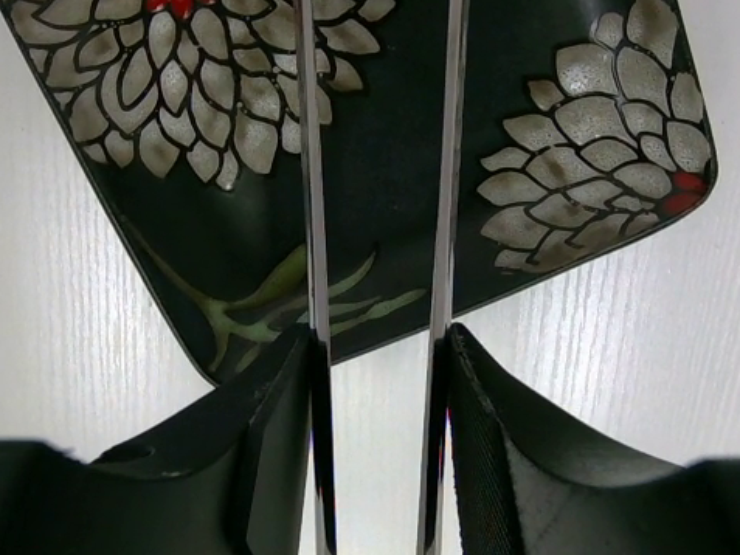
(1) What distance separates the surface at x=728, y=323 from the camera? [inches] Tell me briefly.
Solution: 9.4 inches or so.
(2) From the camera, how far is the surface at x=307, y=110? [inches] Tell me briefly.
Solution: Estimated at 8.2 inches.
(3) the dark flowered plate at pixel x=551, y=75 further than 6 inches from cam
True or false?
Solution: True.
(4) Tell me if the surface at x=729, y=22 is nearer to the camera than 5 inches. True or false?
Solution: False.
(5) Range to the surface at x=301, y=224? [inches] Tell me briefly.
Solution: Roughly 8.5 inches.
